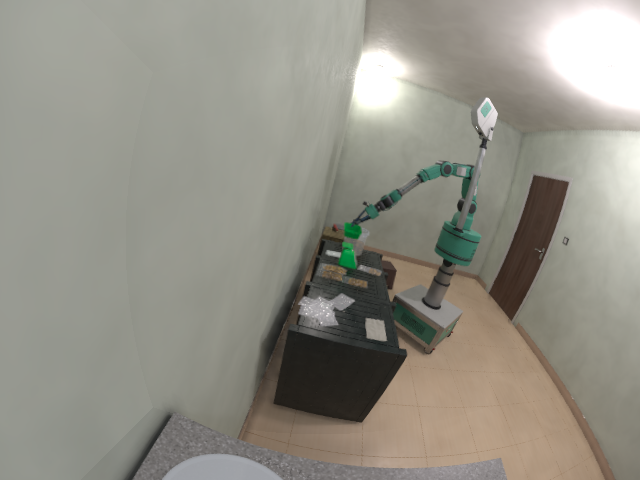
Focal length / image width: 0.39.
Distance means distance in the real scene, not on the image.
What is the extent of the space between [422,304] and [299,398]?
1347 mm

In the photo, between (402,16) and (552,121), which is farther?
(552,121)

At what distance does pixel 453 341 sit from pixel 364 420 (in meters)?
1.353

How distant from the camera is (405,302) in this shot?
198.0cm

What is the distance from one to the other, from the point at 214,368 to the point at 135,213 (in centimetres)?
43.9

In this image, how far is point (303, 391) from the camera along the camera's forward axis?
43.35 inches

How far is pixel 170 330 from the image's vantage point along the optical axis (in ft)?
0.938

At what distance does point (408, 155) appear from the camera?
3.294 m

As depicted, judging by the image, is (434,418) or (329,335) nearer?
(329,335)

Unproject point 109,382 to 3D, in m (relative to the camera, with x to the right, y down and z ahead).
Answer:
(-0.221, 0.149, 0.161)

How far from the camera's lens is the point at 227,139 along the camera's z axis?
12.83 inches

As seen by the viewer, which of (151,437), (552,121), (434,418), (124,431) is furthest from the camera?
(552,121)

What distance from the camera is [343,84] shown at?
1493 millimetres

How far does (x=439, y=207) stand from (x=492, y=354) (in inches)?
90.22

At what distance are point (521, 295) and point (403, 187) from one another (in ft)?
8.338

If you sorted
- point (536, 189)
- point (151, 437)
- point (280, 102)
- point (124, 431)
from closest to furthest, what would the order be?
point (124, 431) → point (151, 437) → point (280, 102) → point (536, 189)

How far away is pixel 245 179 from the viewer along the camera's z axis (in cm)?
43.9

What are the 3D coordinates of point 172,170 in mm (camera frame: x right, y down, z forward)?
(-160, -75, 228)

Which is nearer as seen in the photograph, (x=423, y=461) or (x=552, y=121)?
(x=423, y=461)

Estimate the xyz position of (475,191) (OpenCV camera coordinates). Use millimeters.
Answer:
(1211, -378, 1640)

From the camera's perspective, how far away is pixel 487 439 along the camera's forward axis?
3.261 feet

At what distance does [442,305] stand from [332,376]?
145.6 centimetres

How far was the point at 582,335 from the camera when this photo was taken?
1298 mm
